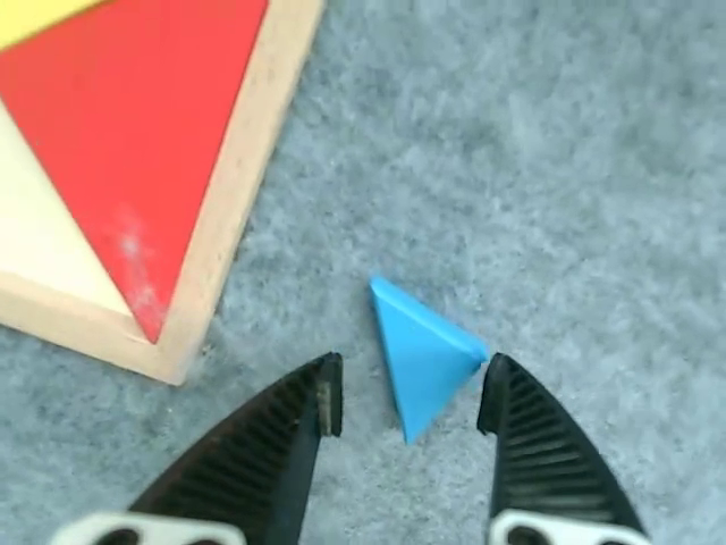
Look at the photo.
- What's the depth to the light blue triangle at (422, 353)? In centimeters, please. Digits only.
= 12.7
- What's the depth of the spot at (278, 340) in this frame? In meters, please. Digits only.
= 0.135
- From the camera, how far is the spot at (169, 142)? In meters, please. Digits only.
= 0.109
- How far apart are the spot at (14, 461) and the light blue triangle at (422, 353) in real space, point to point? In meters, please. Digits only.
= 0.123
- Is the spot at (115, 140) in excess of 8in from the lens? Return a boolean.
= False
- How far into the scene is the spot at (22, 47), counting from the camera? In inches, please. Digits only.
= 4.0
